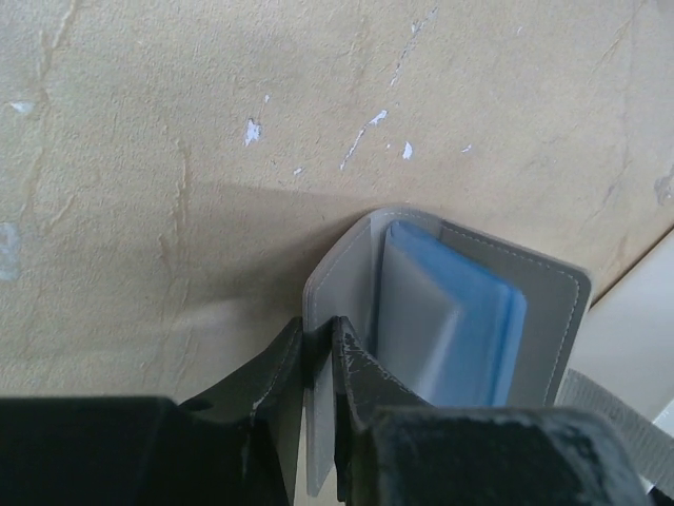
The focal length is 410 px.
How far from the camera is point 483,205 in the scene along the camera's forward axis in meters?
0.219

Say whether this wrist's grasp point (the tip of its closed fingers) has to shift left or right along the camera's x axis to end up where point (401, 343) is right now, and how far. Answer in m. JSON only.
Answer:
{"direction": "right", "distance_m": 0.033}

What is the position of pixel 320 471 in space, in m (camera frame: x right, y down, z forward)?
(-0.008, 0.084, 0.159)

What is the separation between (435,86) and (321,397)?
136mm

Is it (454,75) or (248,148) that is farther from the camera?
(454,75)

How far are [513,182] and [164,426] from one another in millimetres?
227

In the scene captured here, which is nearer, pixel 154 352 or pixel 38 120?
pixel 38 120

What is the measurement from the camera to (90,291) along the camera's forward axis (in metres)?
0.132

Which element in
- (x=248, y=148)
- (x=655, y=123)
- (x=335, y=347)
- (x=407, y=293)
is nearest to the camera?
(x=335, y=347)

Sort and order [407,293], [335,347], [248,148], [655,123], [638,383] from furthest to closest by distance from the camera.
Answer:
[655,123] > [638,383] > [407,293] > [248,148] > [335,347]

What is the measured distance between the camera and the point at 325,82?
0.493 feet

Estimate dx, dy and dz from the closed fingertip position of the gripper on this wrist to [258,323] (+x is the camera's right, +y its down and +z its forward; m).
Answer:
(-0.027, 0.003, 0.022)

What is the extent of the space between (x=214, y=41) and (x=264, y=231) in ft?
0.216

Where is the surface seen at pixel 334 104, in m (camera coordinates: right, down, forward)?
(-0.003, -0.057, 0.155)

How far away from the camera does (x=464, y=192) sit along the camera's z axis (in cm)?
20.8

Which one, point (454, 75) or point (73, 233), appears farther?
point (454, 75)

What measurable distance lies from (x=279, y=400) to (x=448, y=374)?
0.093 meters

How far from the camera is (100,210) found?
12.6cm

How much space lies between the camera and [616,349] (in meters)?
0.285

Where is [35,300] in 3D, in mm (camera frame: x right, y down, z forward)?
(-95, 14, 125)

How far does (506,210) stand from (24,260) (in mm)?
218

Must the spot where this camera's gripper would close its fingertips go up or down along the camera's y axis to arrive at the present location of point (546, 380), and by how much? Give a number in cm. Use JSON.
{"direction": "down", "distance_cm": 2.1}

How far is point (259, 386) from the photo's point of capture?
8.4cm

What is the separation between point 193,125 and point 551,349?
14.6cm

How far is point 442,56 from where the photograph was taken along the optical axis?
6.81 inches

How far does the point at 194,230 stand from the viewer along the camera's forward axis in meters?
0.143

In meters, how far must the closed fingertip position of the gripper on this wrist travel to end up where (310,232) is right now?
0.041
